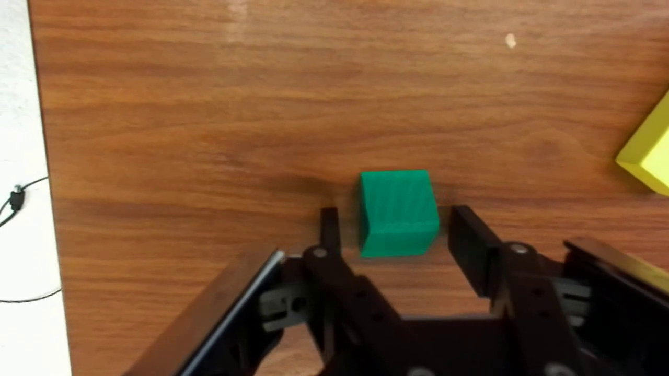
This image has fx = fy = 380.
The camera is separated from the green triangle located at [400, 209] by 16 cm.
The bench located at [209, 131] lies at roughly 17 cm from the camera.
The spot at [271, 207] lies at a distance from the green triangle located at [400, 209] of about 6 cm.
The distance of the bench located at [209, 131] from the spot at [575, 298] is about 15 cm.
